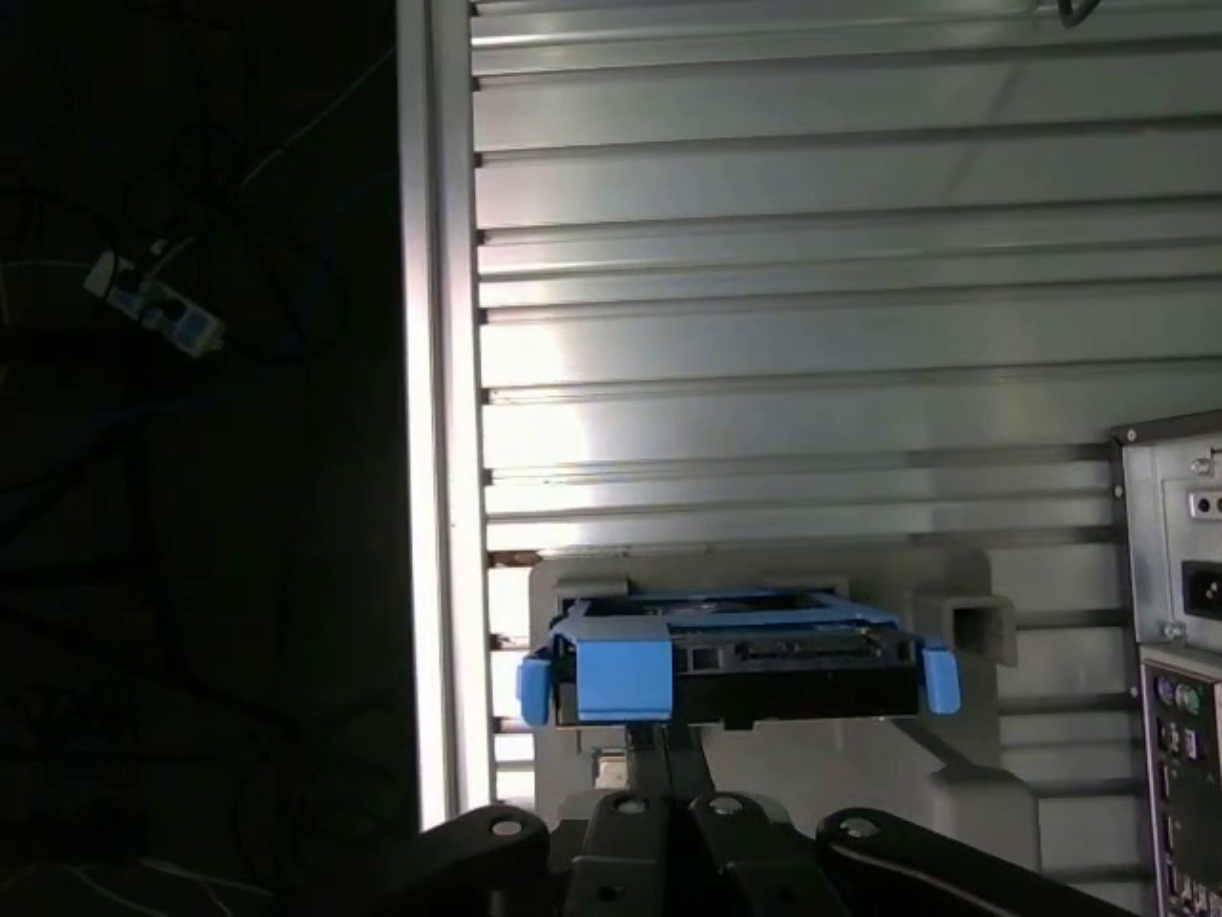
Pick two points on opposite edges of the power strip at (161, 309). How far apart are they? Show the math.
Real size ≈ 23.7 cm
Edges: (94, 268), (219, 346)
Size in pixels = √((219 - 94)² + (346 - 268)²) = 147 px
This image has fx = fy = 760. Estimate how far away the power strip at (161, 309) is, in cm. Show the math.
Depth = focal length × real size / size in pixels = 760 × 23.7 / 147 = 122.5 cm
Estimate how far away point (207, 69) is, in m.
1.222
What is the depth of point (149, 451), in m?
1.191
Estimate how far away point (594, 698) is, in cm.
20.4
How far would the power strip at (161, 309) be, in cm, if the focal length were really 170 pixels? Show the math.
Depth = focal length × real size / size in pixels = 170 × 23.7 / 147 = 27.4 cm
